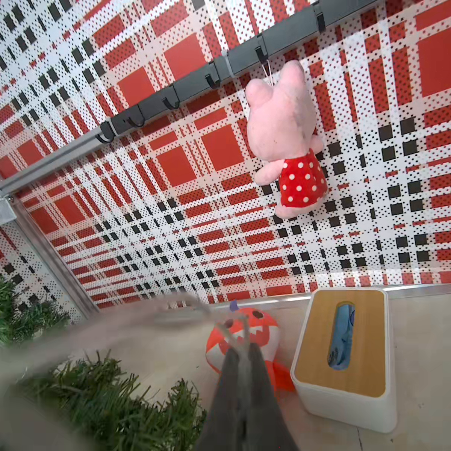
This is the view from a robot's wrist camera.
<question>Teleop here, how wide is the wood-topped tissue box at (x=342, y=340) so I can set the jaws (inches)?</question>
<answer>approximately 5.2in</answer>
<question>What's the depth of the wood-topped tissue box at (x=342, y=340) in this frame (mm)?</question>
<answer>approximately 373mm</answer>
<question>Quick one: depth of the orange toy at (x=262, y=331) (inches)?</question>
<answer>approximately 16.5in</answer>
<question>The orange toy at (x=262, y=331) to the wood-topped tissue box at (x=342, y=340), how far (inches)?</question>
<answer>approximately 4.9in</answer>
